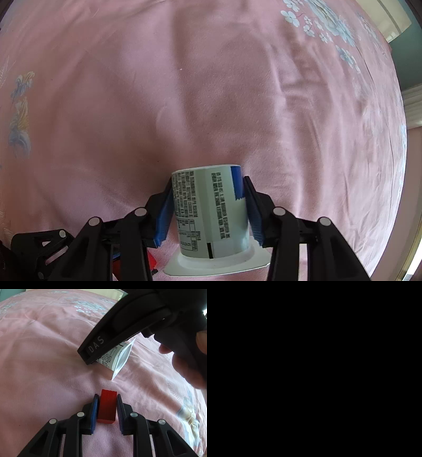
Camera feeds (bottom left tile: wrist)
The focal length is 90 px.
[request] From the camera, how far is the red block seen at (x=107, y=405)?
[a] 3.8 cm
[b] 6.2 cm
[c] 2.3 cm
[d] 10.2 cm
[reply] [d]
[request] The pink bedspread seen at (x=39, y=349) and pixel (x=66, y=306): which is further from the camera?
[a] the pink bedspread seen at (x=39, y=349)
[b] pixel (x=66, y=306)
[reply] [b]
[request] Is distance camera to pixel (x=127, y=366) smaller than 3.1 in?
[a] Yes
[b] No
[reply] [b]
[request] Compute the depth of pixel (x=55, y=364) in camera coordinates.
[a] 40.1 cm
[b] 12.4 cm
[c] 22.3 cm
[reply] [b]
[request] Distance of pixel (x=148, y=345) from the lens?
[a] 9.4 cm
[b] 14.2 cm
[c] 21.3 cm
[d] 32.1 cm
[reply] [d]
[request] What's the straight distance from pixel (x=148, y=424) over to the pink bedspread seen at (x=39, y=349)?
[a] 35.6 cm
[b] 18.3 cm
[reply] [b]
